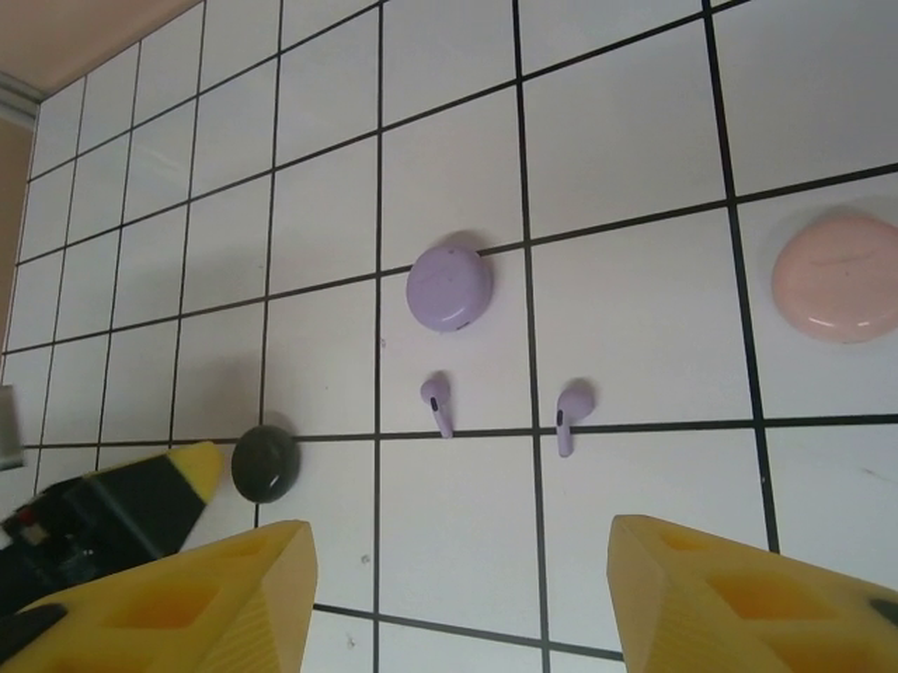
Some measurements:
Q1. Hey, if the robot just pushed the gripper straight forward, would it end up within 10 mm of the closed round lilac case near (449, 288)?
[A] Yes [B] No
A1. [B] No

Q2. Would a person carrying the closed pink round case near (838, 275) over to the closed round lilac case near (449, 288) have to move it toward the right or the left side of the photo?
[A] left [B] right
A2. [A] left

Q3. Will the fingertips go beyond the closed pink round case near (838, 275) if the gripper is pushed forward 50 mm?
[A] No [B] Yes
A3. [A] No

